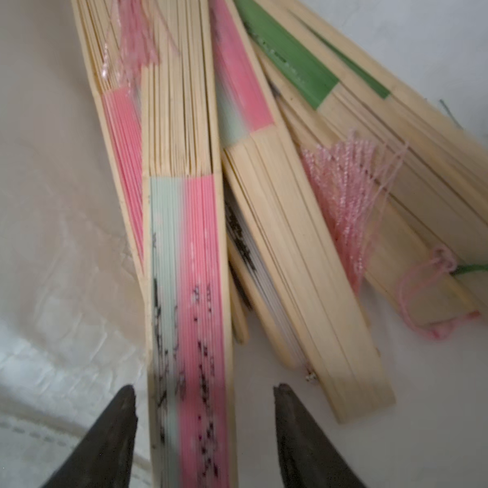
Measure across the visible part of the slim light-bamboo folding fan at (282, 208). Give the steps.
Physical size ≈ 2.7 cm
Endpoints: (246, 224), (314, 196)
Apparent size = √((314 - 246)² + (224 - 196)²) = 74 px
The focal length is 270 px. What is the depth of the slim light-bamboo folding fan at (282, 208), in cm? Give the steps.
Depth = focal length · physical size / apparent size = 270 · 2.7 / 74 = 9.9 cm
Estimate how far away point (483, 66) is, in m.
0.149
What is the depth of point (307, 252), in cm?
10.0
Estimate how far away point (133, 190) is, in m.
0.111
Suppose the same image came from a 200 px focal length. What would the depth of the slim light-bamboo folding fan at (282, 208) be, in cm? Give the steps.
Depth = focal length · physical size / apparent size = 200 · 2.7 / 74 = 7.3 cm
